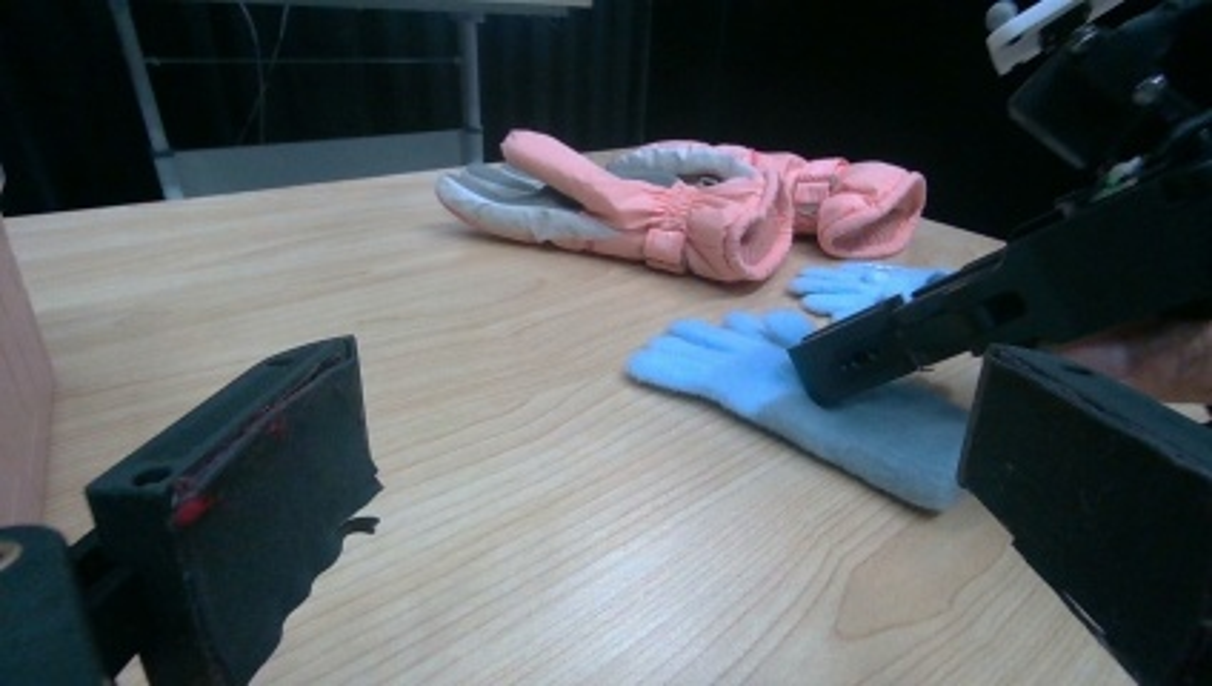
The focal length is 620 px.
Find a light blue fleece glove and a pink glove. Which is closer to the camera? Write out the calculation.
Light blue fleece glove: pixel (890, 435), depth ≈ 20.5 cm
Pink glove: pixel (710, 230), depth ≈ 31.4 cm
Compare the depths: 20.5 < 31.4
Closer: light blue fleece glove
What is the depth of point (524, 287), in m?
0.325
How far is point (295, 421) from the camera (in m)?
0.074
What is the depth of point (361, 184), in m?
0.486
